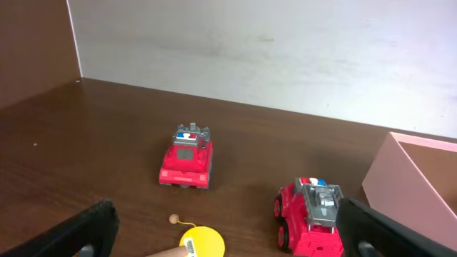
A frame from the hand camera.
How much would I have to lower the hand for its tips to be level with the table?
The drop is 16.9 centimeters.
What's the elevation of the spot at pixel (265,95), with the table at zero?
Its height is 2.9 centimeters.
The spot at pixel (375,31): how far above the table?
It's 21.4 centimeters up.
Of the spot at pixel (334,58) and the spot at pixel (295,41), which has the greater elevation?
The spot at pixel (295,41) is higher.
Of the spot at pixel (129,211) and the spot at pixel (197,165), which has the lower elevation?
The spot at pixel (129,211) is lower.
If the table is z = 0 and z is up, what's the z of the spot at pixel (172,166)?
It's 3.9 centimeters up.
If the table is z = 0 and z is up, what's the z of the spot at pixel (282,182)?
Its height is 0.0 centimeters.
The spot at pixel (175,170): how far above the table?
Its height is 3.3 centimeters.
